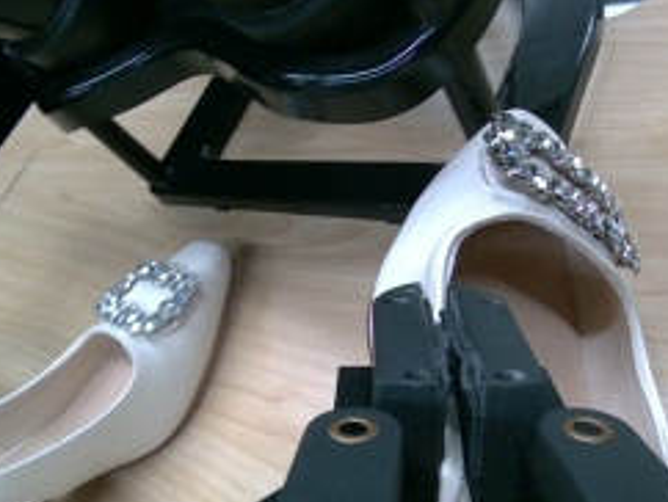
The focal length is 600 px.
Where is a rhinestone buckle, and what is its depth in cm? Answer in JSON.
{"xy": [147, 299], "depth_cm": 29.4}
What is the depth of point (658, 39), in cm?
28.2
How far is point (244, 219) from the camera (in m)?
0.36
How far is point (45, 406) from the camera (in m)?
0.31
